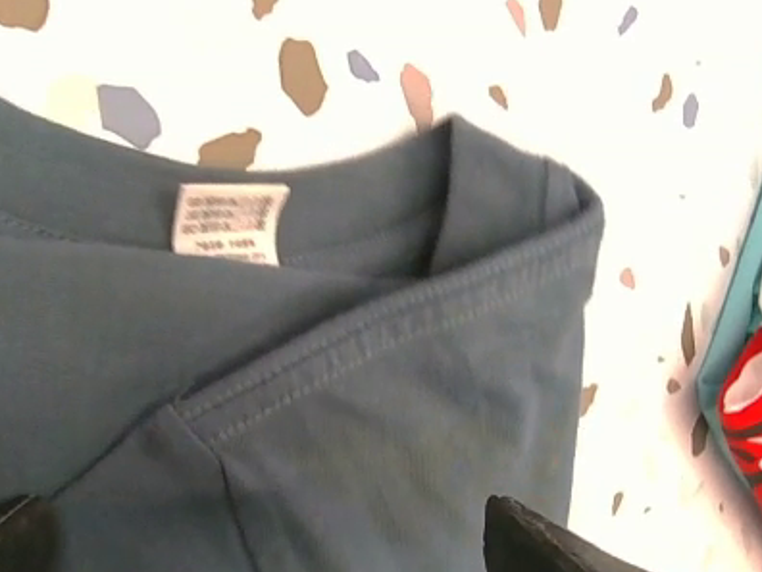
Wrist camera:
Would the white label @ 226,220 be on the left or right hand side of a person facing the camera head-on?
Right.
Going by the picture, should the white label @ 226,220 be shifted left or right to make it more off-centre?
Left.
